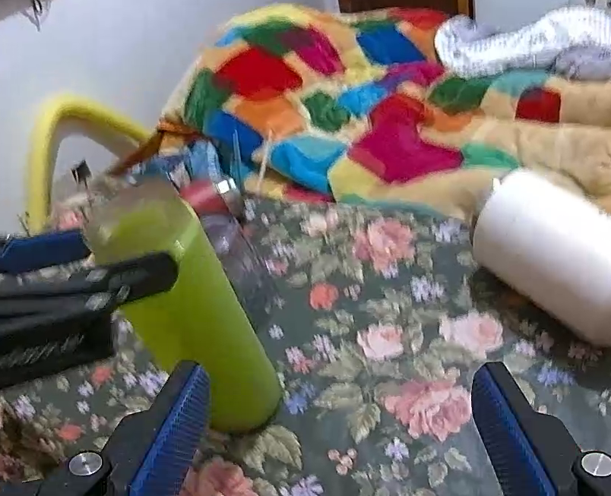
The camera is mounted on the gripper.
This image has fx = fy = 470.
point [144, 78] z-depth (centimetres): 165.9
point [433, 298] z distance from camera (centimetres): 36.7
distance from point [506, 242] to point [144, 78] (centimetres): 167.8
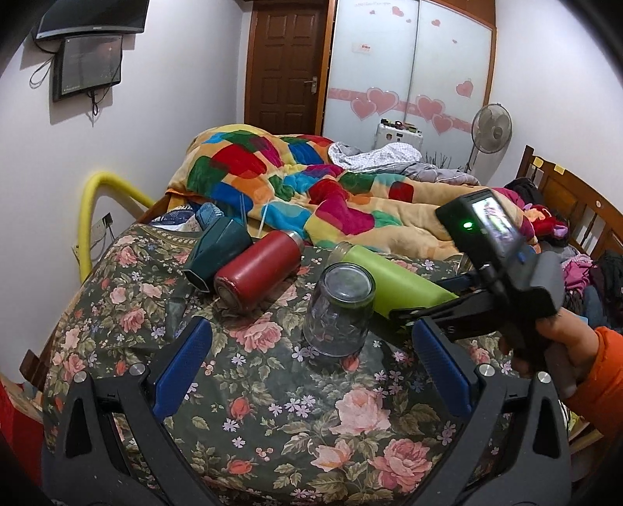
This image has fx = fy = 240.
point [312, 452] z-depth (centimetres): 15.9
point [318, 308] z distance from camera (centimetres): 21.7
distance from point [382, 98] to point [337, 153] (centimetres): 124.6
